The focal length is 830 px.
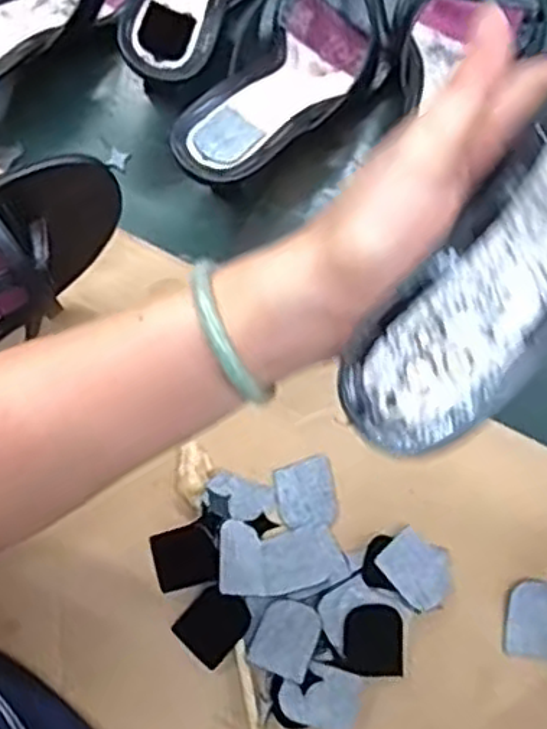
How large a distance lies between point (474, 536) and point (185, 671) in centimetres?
16.8

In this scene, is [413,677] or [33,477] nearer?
[33,477]

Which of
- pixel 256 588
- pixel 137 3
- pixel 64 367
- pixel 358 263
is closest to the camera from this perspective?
pixel 358 263

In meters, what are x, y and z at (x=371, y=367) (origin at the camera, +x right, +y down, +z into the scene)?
(0.034, 0.001, 0.299)

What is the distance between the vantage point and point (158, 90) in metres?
0.56

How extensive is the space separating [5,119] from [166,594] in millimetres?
318

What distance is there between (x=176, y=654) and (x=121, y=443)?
0.488 ft

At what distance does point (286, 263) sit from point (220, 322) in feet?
0.11

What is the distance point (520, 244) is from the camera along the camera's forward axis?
300 mm

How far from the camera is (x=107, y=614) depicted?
0.43 meters

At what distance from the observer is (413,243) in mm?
284

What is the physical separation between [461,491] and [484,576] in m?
0.05

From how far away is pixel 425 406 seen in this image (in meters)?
0.30

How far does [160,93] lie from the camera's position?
0.56m

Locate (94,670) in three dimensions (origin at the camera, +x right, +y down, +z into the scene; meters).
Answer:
(-0.092, 0.158, 0.419)

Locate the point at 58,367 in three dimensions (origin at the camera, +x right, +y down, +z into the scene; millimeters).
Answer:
(-84, 1, 319)

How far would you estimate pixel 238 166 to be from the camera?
1.550ft

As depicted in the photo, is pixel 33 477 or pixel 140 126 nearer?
pixel 33 477

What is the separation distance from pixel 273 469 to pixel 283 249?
0.593 feet

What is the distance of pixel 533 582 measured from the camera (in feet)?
1.47

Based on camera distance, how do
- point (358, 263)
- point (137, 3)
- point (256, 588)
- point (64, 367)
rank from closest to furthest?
point (358, 263)
point (64, 367)
point (256, 588)
point (137, 3)

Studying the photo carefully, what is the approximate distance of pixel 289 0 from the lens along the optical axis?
56.1 cm

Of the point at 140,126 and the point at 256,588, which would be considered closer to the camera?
the point at 256,588
